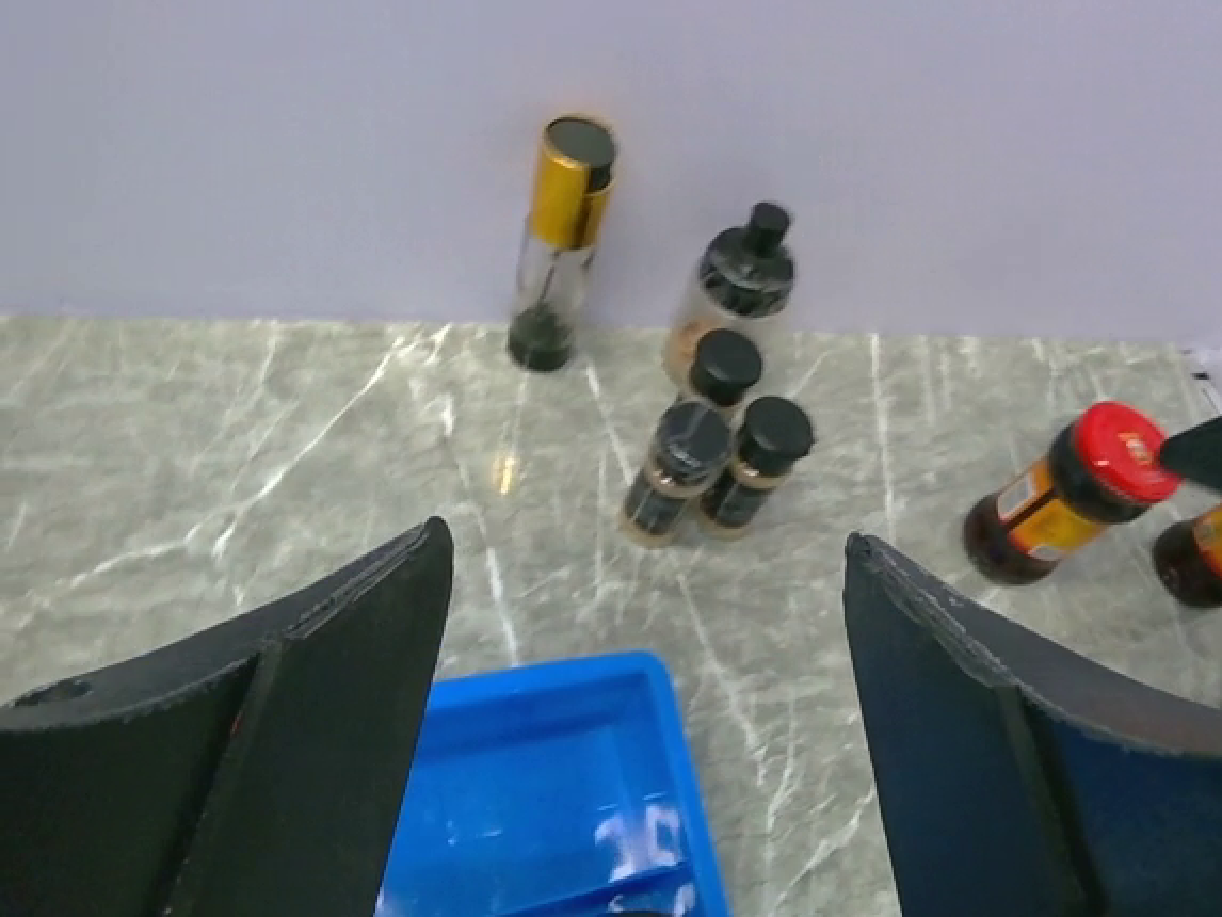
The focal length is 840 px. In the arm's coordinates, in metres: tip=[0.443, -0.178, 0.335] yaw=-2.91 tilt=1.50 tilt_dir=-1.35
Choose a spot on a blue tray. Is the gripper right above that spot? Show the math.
Blue tray: at (551, 815)
Spot straight below the gripper: (480, 851)
Offset right in the picture ~ 0.031 m
Offset up in the picture ~ 0.018 m
Picture right, in the arm's axes = (cos(yaw), sin(yaw)) = (cos(-2.91), sin(-2.91)) = (-0.973, -0.230)
Picture up, in the arm's axes = (-sin(yaw), cos(yaw)) = (0.230, -0.973)
Move = offset right * picture right + offset up * picture up = 0.031 * (-0.973, -0.230) + 0.018 * (0.230, -0.973) = (-0.026, -0.025) m
Target = tip + move = (0.443, -0.178) + (-0.026, -0.025) = (0.417, -0.203) m
Distance to move = sqrt((-0.026)**2 + (-0.025)**2) = 0.036 m
Lined up (within 0.02 m)? 0.036 >= 0.02, so no
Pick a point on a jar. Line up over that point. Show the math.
Jar: at (1097, 476)
Spot straight below the gripper: (480, 851)
Offset right in the picture ~ 0.300 m
Offset up in the picture ~ 0.191 m
Picture right, in the arm's axes = (cos(yaw), sin(yaw)) = (cos(-2.91), sin(-2.91)) = (-0.973, -0.230)
Picture up, in the arm's axes = (-sin(yaw), cos(yaw)) = (0.230, -0.973)
Move = offset right * picture right + offset up * picture up = 0.300 * (-0.973, -0.230) + 0.191 * (0.230, -0.973) = (-0.248, -0.255) m
Target = tip + move = (0.443, -0.178) + (-0.248, -0.255) = (0.195, -0.433) m
Distance to move = sqrt((-0.248)**2 + (-0.255)**2) = 0.356 m
Lined up already (within 0.02 m)? 0.356 >= 0.02, so no
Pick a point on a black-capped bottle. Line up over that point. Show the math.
Black-capped bottle: at (775, 433)
Spot straight below the gripper: (480, 851)
Offset right in the picture ~ 0.116 m
Offset up in the picture ~ 0.197 m
Picture right, in the arm's axes = (cos(yaw), sin(yaw)) = (cos(-2.91), sin(-2.91)) = (-0.973, -0.230)
Picture up, in the arm's axes = (-sin(yaw), cos(yaw)) = (0.230, -0.973)
Move = offset right * picture right + offset up * picture up = 0.116 * (-0.973, -0.230) + 0.197 * (0.230, -0.973) = (-0.068, -0.218) m
Target = tip + move = (0.443, -0.178) + (-0.068, -0.218) = (0.375, -0.396) m
Distance to move = sqrt((-0.068)**2 + (-0.218)**2) = 0.228 m
Lined up already (within 0.02 m)? 0.228 >= 0.02, so no
